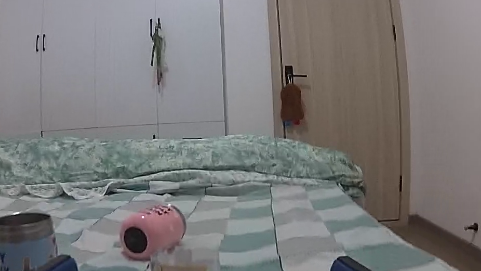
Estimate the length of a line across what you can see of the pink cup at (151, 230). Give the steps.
Physical size ~ 12.2 cm
Endpoints: (121, 246), (183, 215)
Size in pixels = sqrt((183 - 121)**2 + (246 - 215)**2) = 69 px
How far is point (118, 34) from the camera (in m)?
2.435
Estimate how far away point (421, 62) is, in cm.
212.8
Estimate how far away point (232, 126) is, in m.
2.421
